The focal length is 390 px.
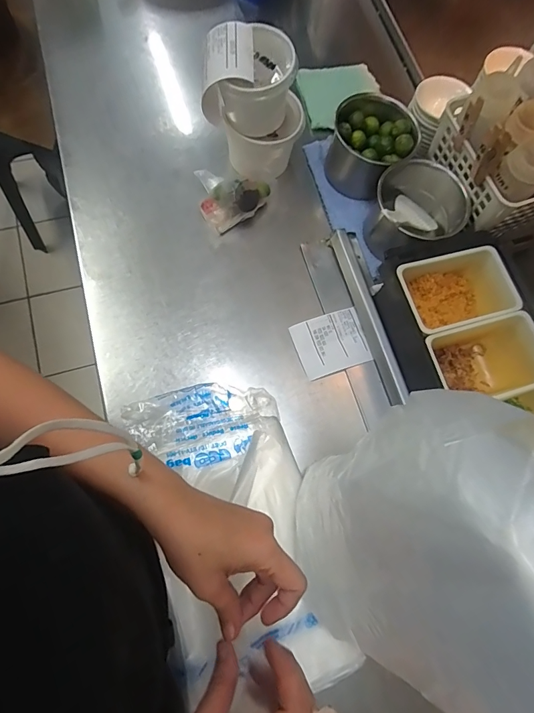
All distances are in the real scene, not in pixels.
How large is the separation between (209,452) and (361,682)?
0.28m

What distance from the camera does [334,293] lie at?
1.738 feet

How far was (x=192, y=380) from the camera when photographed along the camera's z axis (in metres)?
0.48

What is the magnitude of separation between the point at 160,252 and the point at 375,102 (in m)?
0.37

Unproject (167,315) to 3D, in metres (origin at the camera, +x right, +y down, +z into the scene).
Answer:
(-0.130, -0.053, 0.507)

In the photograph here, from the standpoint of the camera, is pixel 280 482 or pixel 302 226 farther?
pixel 302 226

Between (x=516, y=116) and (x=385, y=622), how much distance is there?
0.54 m

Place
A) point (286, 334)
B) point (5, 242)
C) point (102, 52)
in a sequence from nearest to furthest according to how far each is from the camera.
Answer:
1. point (286, 334)
2. point (102, 52)
3. point (5, 242)

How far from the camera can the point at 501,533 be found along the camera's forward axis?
176 mm

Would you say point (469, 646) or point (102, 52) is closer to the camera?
point (469, 646)

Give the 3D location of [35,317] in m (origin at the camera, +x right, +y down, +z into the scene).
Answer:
(-0.828, -0.138, 1.388)

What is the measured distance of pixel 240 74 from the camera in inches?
17.03

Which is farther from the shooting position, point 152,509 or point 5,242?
point 5,242

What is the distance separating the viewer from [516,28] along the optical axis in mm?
849

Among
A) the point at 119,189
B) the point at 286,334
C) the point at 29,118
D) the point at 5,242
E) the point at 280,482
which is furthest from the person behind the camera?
the point at 5,242

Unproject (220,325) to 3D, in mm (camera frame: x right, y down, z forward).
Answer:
(-61, -41, 511)

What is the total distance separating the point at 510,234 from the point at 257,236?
1.063 feet

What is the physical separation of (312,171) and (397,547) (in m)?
0.53

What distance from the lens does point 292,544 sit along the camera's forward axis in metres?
0.41

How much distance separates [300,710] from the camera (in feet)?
0.80

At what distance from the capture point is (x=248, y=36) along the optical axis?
444 mm

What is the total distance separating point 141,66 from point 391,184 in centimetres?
45.4

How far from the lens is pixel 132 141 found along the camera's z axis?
596 millimetres
